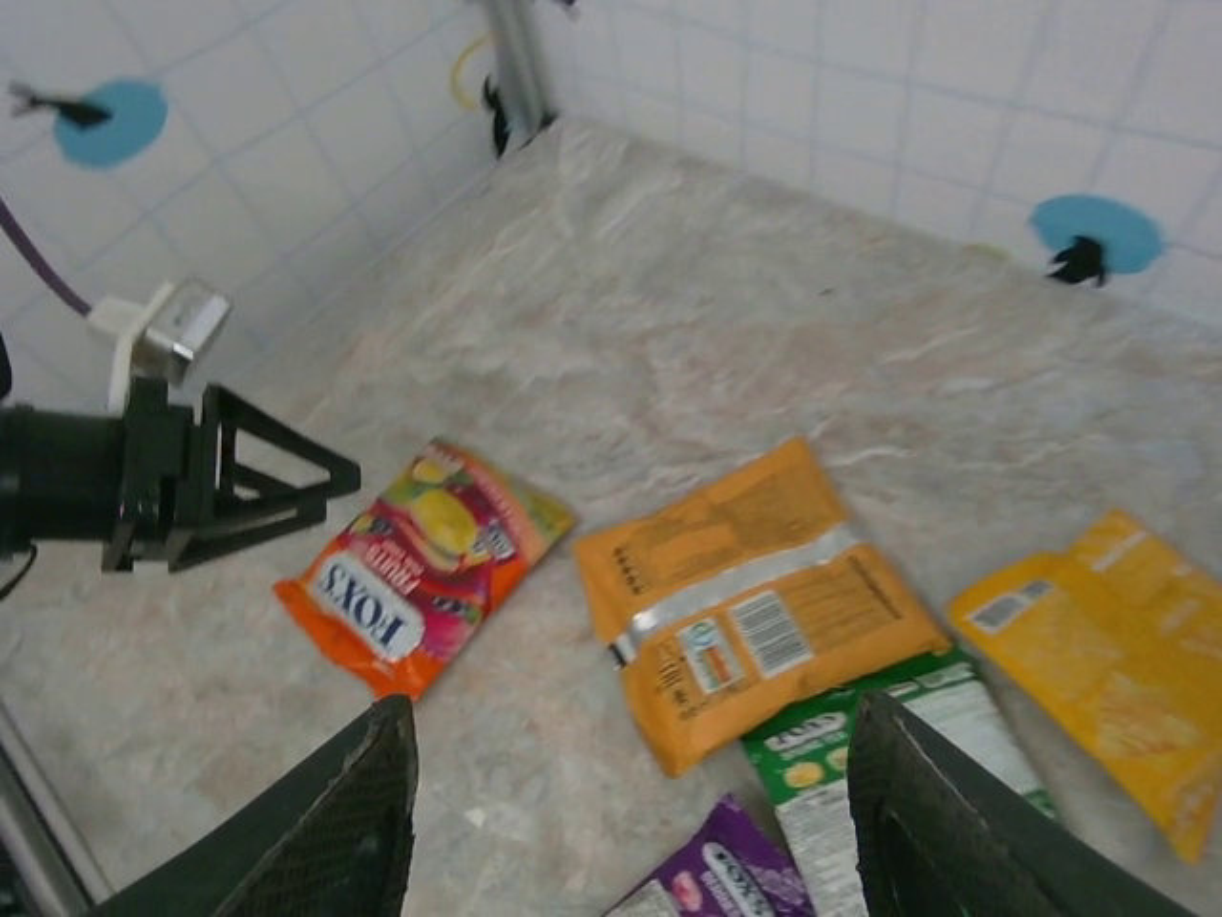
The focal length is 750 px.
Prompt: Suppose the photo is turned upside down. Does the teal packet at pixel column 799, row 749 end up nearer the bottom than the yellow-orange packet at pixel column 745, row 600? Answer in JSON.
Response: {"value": "no"}

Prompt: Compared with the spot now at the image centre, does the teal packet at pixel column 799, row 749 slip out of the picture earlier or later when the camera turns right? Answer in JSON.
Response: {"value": "later"}

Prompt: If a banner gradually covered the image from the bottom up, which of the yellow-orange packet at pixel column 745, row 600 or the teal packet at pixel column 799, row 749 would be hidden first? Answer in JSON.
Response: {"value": "the teal packet"}

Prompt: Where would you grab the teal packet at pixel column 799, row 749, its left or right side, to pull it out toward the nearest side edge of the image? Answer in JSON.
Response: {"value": "right"}

